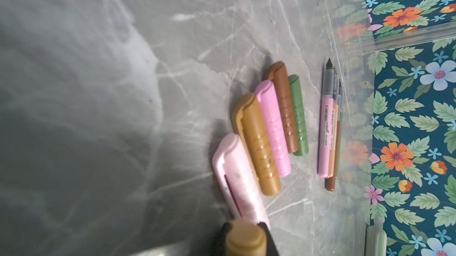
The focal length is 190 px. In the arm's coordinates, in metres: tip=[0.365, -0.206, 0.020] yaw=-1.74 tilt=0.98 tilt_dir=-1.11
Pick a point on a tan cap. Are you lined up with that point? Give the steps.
Tan cap: at (245, 250)
Where the gripper would land if it went straight down: (229, 229)
Error right in the image: about -0.023 m (measured parallel to the ground, though from here the point appears right of the landing spot)
Error up in the image: about 0.010 m (measured parallel to the ground, though from here the point appears below the landing spot)
Image right, in the arm's axes = (cos(yaw), sin(yaw)) = (cos(-1.74), sin(-1.74)) = (-0.168, -0.986)
Image up, in the arm's axes = (-sin(yaw), cos(yaw)) = (0.986, -0.168)
Move = error right * image right + error up * image up = -0.023 * (-0.168, -0.986) + 0.010 * (0.986, -0.168) = (0.014, 0.021) m
New position = tip + move = (0.365, -0.206) + (0.014, 0.021) = (0.379, -0.185) m
Distance to move = sqrt(0.014^2 + 0.021^2) = 0.025 m
Lined up (within 0.02 m)? 0.025 >= 0.02, so no
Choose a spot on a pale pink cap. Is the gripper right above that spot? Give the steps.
Pale pink cap: at (235, 171)
Where the gripper would land if it went straight down: (229, 229)
Error right in the image: about -0.007 m (measured parallel to the ground, though from here the point appears right of the landing spot)
Error up in the image: about 0.031 m
Image right, in the arm's axes = (cos(yaw), sin(yaw)) = (cos(-1.74), sin(-1.74)) = (-0.168, -0.986)
Image up, in the arm's axes = (-sin(yaw), cos(yaw)) = (0.986, -0.168)
Move = error right * image right + error up * image up = -0.007 * (-0.168, -0.986) + 0.031 * (0.986, -0.168) = (0.032, 0.002) m
New position = tip + move = (0.365, -0.206) + (0.032, 0.002) = (0.397, -0.204) m
Distance to move = sqrt(0.032^2 + 0.002^2) = 0.032 m
Lined up (within 0.02 m)? 0.032 >= 0.02, so no
